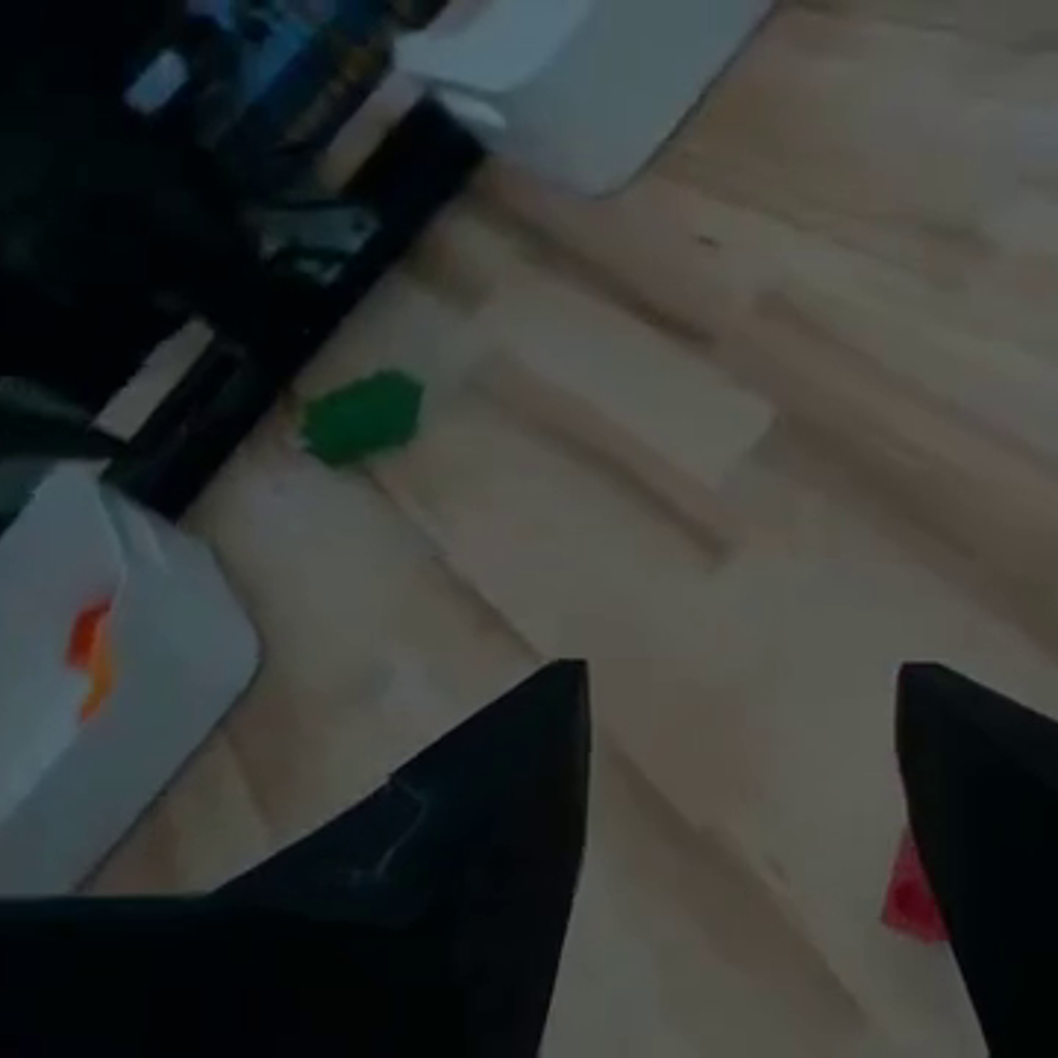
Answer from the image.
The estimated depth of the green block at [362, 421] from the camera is 47.8 centimetres.
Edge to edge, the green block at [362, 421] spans 3.8 centimetres.
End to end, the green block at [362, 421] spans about 6.5 centimetres.
